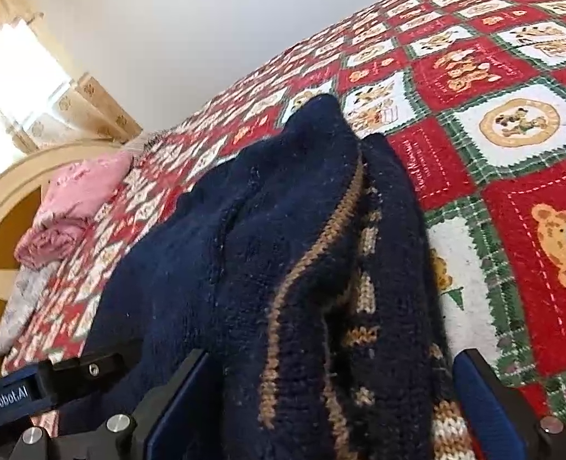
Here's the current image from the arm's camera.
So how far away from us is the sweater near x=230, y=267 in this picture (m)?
0.126
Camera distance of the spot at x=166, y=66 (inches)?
77.9
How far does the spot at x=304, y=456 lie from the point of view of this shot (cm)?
6.5
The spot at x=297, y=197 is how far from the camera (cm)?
13.9
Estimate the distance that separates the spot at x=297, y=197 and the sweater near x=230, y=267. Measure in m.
0.040
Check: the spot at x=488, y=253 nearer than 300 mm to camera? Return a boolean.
true
